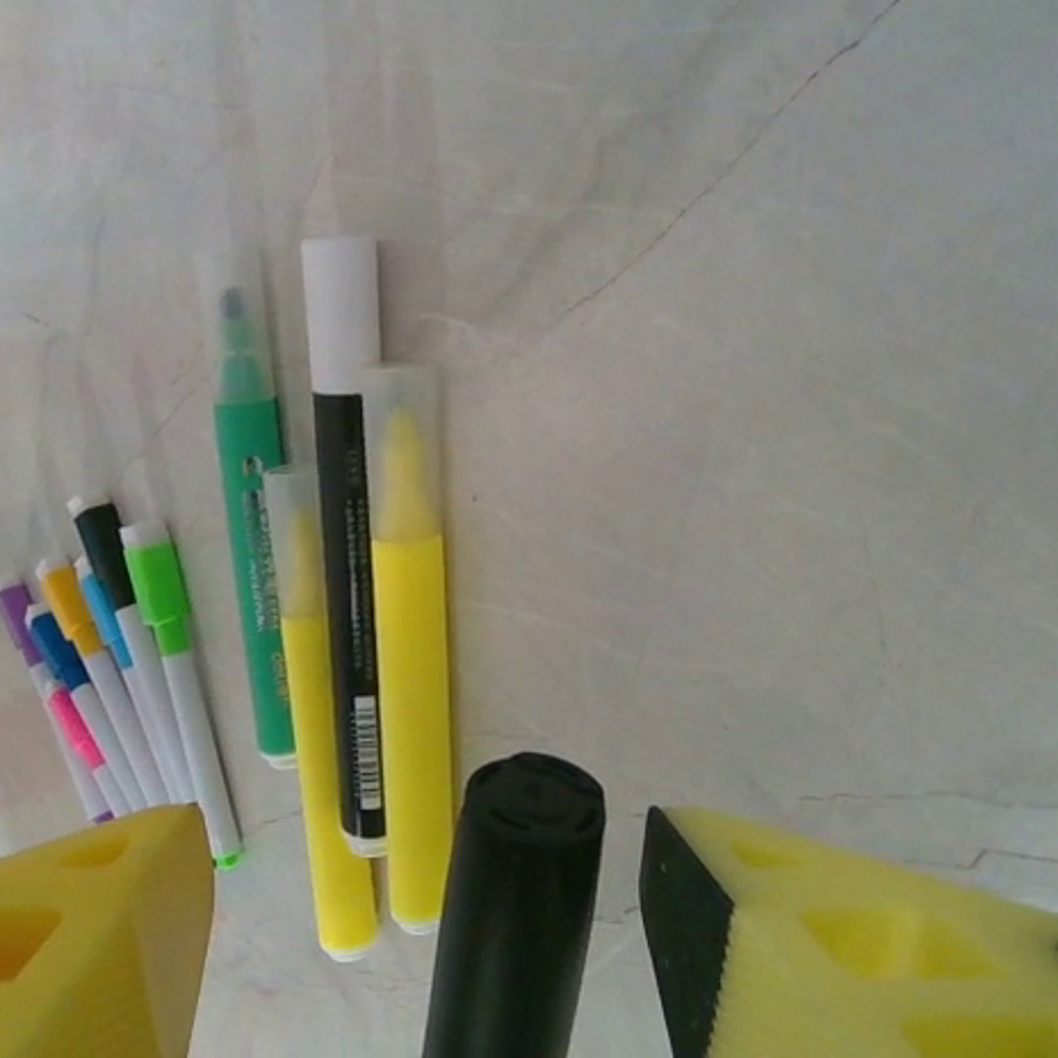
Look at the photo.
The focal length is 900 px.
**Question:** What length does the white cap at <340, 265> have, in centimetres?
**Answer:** It measures roughly 3.1 centimetres.

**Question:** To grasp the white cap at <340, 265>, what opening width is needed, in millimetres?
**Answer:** About 15 millimetres, judging by the image.

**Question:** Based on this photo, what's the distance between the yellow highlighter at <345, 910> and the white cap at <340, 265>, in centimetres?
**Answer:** Somewhere around 16.0 centimetres.

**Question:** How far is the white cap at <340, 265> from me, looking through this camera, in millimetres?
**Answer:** I'd estimate 181 millimetres.

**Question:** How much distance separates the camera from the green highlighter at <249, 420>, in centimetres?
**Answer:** 21.7 centimetres or so.

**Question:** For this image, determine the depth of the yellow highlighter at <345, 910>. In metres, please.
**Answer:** Roughly 0.230 metres from the viewpoint.

